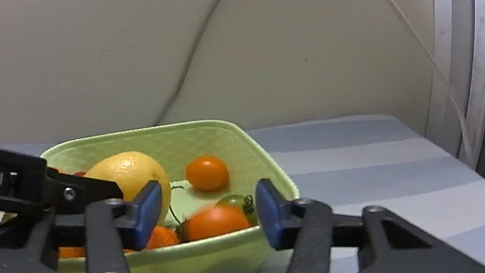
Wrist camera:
Measure the width of the orange tomato seen at column 209, row 173 from the image.
0.035 m
Please estimate how far the orange tomato seen at column 209, row 173 lies from the green basket seen at column 233, row 255.
0.117 m
Which has the larger distance to the camera, the orange tomato seen at column 209, row 173 or the green basket?
The orange tomato
